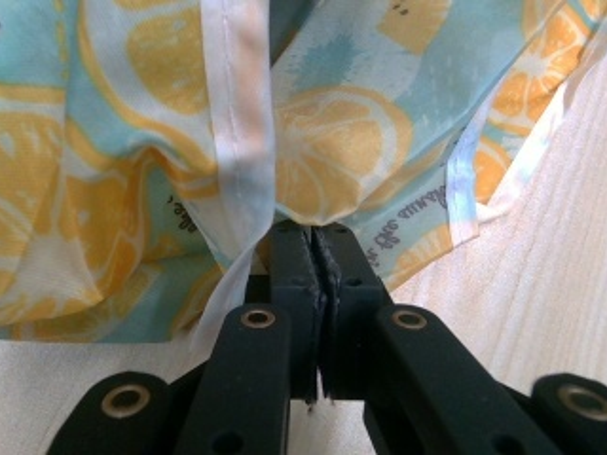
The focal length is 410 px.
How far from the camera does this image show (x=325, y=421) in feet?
0.357

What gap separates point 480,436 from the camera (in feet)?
0.161

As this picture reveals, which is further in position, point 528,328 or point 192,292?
point 528,328

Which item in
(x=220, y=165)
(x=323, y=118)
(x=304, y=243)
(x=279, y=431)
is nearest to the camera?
(x=279, y=431)

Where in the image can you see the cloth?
(59, 190)

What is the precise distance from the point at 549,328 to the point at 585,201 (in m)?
0.041

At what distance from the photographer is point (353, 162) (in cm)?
10.1

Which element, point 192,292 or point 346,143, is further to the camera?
point 346,143

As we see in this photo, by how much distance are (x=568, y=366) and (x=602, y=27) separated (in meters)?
0.104

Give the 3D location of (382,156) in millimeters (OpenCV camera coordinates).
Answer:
(18, -17, 97)

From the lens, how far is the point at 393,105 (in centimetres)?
11.5

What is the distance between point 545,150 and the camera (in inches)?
5.24

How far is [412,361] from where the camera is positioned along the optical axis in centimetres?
6.2

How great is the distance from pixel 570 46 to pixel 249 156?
10.6cm

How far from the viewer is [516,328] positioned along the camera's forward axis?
122 mm

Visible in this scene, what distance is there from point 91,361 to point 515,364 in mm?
113

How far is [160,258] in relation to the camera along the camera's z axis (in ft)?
0.294

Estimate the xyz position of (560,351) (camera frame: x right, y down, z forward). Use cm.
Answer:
(7.3, 3.6, 12.3)
